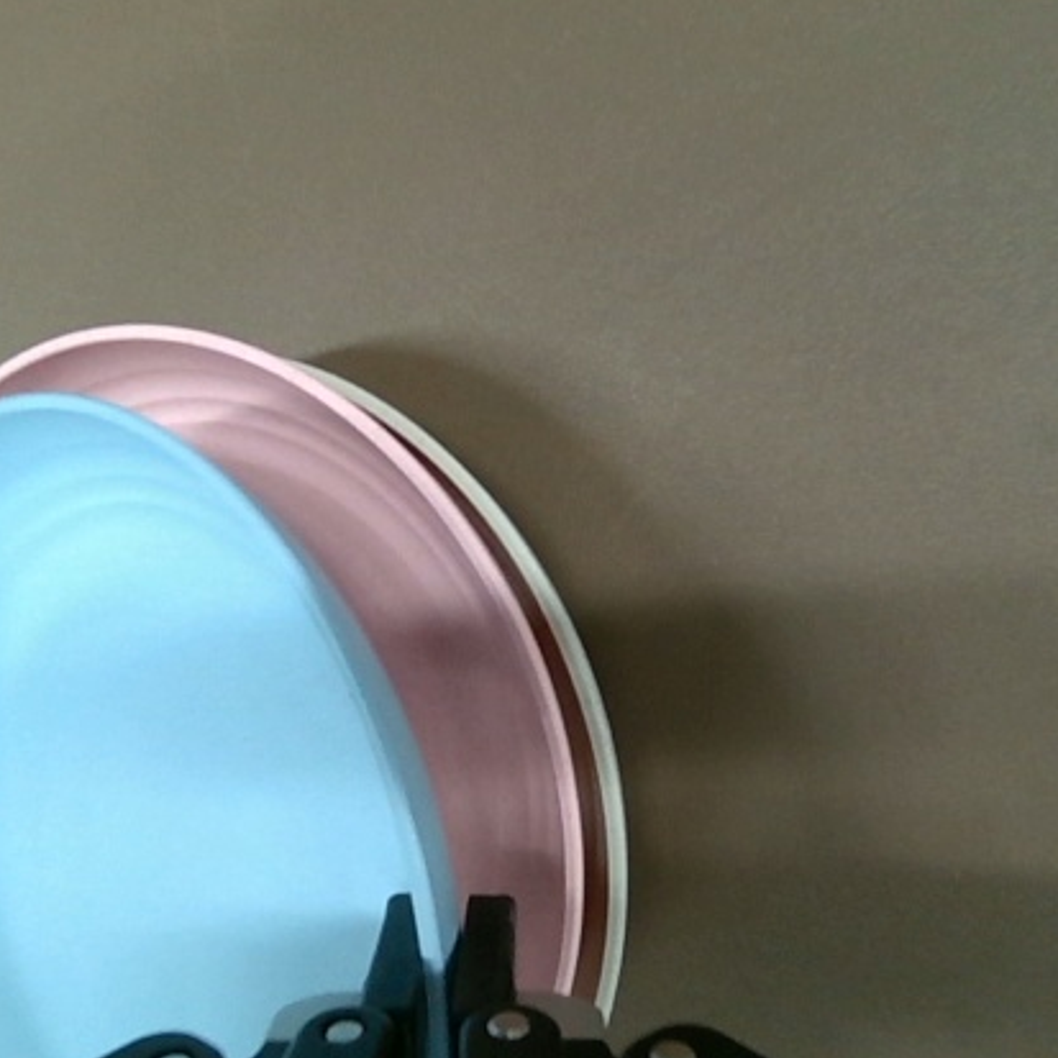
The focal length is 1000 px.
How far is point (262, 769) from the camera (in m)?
0.183
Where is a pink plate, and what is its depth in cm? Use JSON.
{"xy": [454, 605], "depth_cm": 18.0}
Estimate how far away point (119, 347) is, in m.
0.189
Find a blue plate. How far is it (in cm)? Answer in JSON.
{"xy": [113, 803], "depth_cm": 19.8}
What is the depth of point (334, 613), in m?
0.155
